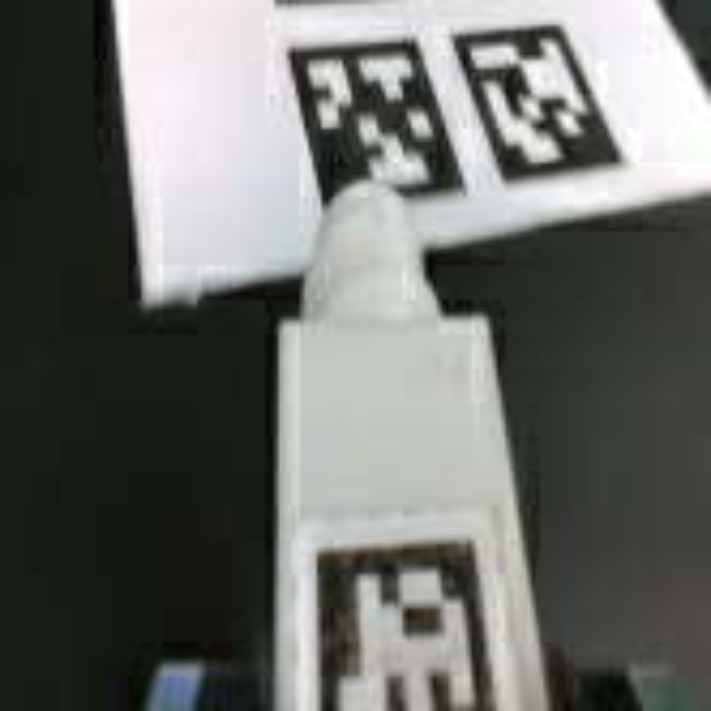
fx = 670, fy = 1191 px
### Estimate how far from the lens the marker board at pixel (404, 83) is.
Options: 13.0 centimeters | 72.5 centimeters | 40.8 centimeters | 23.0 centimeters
23.0 centimeters

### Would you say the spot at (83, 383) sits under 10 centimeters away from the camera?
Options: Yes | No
No

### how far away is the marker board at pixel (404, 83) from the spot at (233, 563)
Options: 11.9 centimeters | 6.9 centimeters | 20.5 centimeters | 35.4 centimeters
11.9 centimeters

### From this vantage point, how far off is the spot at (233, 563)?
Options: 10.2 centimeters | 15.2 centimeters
15.2 centimeters

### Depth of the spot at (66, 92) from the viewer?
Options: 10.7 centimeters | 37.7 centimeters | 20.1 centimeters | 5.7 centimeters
20.1 centimeters

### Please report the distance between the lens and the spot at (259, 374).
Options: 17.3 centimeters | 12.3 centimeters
17.3 centimeters

